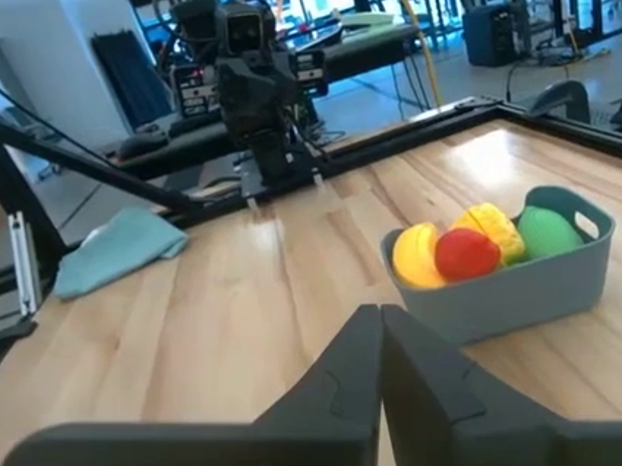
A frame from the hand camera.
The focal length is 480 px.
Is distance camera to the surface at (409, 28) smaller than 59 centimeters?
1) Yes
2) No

2)

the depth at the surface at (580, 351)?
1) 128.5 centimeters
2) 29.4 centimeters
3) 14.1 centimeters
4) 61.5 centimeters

2)

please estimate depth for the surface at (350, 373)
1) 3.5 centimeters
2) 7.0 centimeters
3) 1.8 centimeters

2)

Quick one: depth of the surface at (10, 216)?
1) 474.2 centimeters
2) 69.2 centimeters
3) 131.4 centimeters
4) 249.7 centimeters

2)

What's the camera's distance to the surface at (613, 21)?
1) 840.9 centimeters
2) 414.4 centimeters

2)

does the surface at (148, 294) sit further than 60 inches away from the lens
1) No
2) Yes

1)

